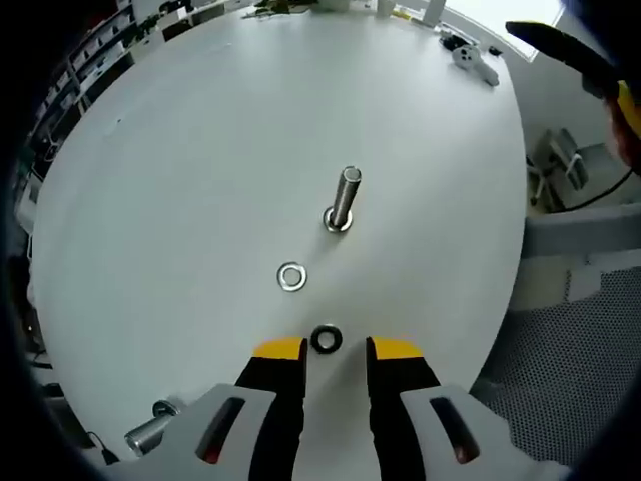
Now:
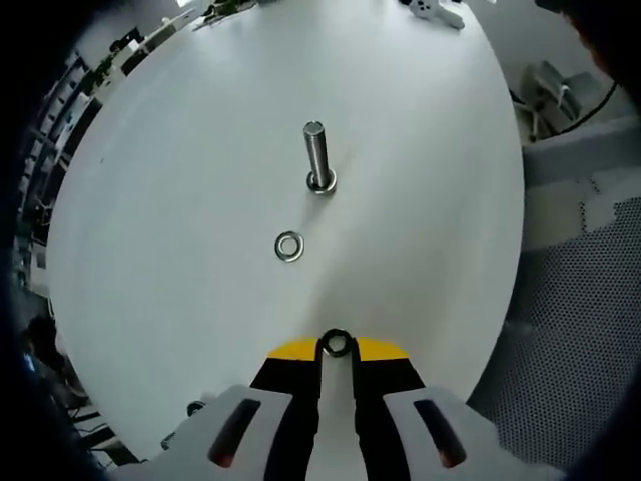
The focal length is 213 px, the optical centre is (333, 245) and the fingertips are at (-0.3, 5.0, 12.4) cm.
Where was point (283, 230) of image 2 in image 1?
[288, 259]
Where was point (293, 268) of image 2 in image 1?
[292, 297]
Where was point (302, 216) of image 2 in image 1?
[311, 249]
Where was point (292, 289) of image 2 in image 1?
[286, 318]
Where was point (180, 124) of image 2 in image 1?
[205, 114]
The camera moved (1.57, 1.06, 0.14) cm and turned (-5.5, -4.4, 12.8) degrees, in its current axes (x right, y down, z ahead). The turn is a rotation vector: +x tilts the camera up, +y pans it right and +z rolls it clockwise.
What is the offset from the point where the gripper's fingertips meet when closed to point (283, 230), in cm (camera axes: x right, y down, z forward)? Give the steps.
Same point in image 1: (288, 259)
Lens distortion: small
Corrected for the turn = (288, 259) rotated by (5.5, 4.4, -12.8) degrees = (307, 246)
Shift in x = 307 - 283 = 24 px
Pixels from centre = 307 - 333 = -26 px
Depth = (focal length · move right - pixels from centre · move ahead) / shift = (213 · 1.57 - (-26) · 0.14) / 24 = (334.41 - (-3.64)) / 24 = 338.05 / 24 = 14.1 cm
Right of the camera = (x - centre x) · depth / focal length = (283 - 333) · 14.1 / 213 = -3.3 cm
Down from the camera = (y - centre y) · depth / focal length = (230 - 245) · 14.1 / 213 = -1.0 cm
From the fingertips = (right, down, depth) - fingertips = (-3.3, -1.0, 14.1) - (-0.3, 5.0, 12.4) = (-3.0, -6.0, 1.7) cm
Would the fingertips close on that exact spot? no
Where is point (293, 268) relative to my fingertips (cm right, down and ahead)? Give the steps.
Same point in image 1: (292, 297)
Lens distortion: small
Corrected for the turn = (292, 297) rotated by (5.5, 4.4, -12.8) degrees = (319, 281)
Shift in x = 319 - 293 = 26 px
Pixels from centre = 319 - 333 = -14 px
Depth = (focal length · move right - pixels from centre · move ahead) / shift = (213 · 1.57 - (-14) · 0.14) / 26 = (334.41 - (-1.96)) / 26 = 336.37 / 26 = 12.9 cm
Right of the camera = (x - centre x) · depth / focal length = (293 - 333) · 12.9 / 213 = -2.4 cm
Down from the camera = (y - centre y) · depth / focal length = (268 - 245) · 12.9 / 213 = 1.4 cm
From the fingertips = (right, down, depth) - fingertips = (-2.4, 1.4, 12.9) - (-0.3, 5.0, 12.4) = (-2.1, -3.6, 0.5) cm
Would the fingertips close on that exact spot? no
